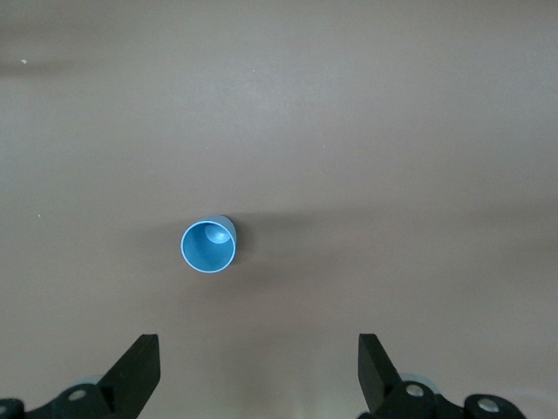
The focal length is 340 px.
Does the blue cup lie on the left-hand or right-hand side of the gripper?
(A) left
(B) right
A
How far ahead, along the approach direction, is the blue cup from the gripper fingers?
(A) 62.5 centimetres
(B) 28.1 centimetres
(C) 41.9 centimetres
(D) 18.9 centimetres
C
